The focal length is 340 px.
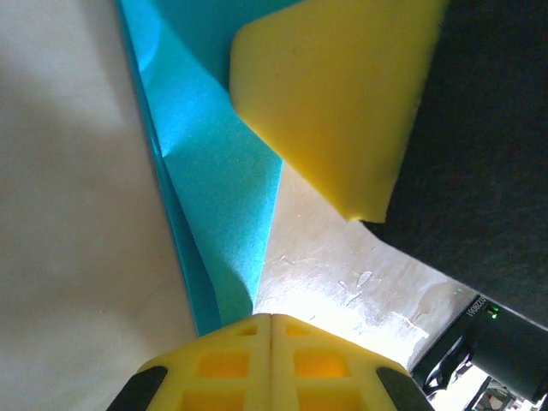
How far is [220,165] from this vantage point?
7.4 cm

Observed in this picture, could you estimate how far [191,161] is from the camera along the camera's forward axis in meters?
0.069

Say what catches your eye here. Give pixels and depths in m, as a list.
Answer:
- layered paper (214,172): 0.074 m

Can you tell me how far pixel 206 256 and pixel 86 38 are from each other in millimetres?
50

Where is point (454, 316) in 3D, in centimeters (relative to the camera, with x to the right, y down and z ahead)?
(15.8, 9.2, 28.3)

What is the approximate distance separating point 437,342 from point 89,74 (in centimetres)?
31.5

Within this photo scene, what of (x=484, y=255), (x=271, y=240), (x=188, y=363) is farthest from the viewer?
(x=271, y=240)

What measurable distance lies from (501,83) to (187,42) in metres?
0.049

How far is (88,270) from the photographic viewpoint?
0.210ft

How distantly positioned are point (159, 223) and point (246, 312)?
0.042 meters

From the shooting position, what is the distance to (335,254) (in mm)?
120

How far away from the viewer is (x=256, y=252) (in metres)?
0.091

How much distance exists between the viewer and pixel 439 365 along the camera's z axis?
0.280 meters

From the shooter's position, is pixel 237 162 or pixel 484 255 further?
pixel 237 162

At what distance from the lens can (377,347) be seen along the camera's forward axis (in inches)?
7.36

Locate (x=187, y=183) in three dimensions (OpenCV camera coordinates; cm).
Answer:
(-1.7, -0.5, 7.1)

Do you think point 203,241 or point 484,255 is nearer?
point 484,255

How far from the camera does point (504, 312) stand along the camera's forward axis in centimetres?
30.0
